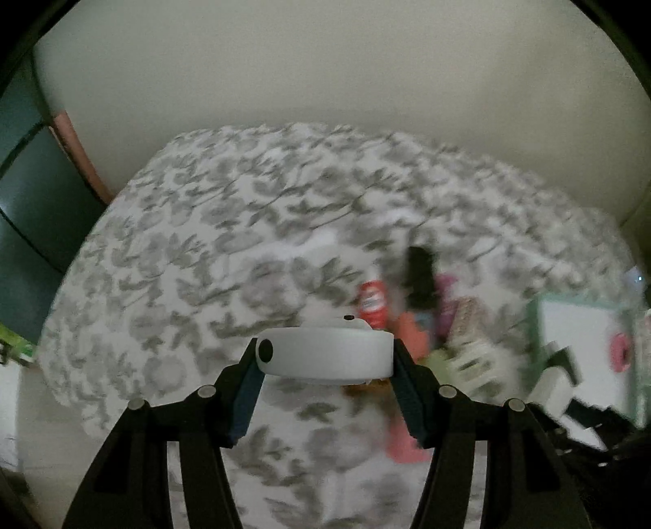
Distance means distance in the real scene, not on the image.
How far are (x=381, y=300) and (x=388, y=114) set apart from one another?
0.404m

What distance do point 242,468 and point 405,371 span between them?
20.2cm

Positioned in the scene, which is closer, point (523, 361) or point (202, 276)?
point (523, 361)

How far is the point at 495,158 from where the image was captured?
14.84 inches

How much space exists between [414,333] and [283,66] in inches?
21.44

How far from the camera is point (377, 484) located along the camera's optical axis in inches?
6.52

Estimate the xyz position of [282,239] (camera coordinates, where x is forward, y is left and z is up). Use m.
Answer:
(0.292, 0.050, 0.047)

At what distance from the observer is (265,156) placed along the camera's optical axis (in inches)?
15.91

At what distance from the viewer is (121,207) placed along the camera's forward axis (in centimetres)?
39.7

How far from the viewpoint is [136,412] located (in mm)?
56

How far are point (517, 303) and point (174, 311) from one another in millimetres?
417

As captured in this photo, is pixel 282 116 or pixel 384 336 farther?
pixel 282 116

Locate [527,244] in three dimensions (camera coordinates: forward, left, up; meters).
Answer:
(0.273, -0.295, 0.051)

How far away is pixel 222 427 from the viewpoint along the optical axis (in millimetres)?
63

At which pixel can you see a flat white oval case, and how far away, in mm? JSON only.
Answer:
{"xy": [325, 356], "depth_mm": 90}

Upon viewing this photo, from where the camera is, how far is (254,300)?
0.871 feet

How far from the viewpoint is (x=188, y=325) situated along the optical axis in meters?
0.255

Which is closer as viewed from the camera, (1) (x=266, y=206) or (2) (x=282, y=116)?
(1) (x=266, y=206)

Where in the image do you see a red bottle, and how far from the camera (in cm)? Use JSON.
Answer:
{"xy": [372, 305], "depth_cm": 23.4}
